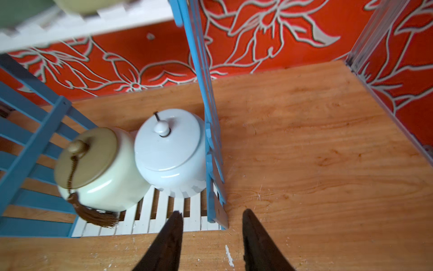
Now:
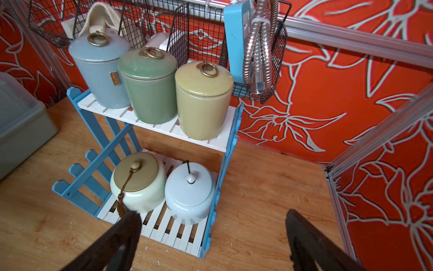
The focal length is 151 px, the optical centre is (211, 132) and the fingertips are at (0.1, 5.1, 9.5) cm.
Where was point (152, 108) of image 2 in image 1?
out of view
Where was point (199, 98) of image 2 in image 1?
out of view
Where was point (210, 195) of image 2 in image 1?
[201, 140]
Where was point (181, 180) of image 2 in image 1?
[151, 138]
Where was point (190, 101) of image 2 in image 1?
out of view
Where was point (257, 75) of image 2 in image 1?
out of view
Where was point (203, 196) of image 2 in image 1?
[191, 146]
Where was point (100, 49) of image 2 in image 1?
out of view
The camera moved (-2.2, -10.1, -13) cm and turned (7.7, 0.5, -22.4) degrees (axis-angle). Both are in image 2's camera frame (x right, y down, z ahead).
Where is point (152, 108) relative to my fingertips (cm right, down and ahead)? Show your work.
Same point in image 1: out of view, so can't triangulate
Estimated depth ~ 23.1 cm
Right of the camera ~ -9.1 cm
Down from the camera ~ -3.3 cm
From the fingertips = (right, down, depth) - fingertips = (-9.1, -3.3, 23.1) - (0.1, 5.1, 9.5) = (-9.2, -8.4, 13.6) cm
Would closing now pinch that exact spot? no
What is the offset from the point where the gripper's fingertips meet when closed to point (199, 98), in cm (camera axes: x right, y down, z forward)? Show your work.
Same point in image 1: out of view, so can't triangulate
Estimated depth ~ 18.4 cm
Right of the camera ~ -1.6 cm
Down from the camera ~ -3.8 cm
From the fingertips = (right, down, depth) - fingertips = (-1.6, -3.8, 18.4) - (0.1, 5.1, 9.5) = (-1.7, -8.9, 8.9) cm
Would closing now pinch that exact spot? no
